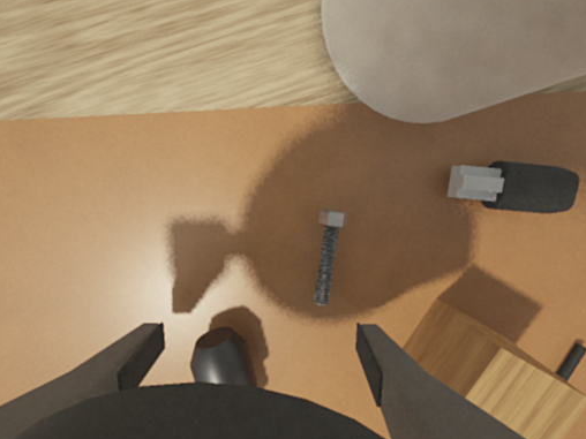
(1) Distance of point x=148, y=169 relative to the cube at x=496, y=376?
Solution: roughly 13.5 cm
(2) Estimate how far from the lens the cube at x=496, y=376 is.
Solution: roughly 9.0 cm
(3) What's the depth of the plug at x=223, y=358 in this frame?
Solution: roughly 10.3 cm
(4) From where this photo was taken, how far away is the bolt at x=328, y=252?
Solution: roughly 11.3 cm
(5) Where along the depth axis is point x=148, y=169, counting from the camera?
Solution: roughly 11.2 cm
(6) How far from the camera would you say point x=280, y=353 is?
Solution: roughly 12.5 cm
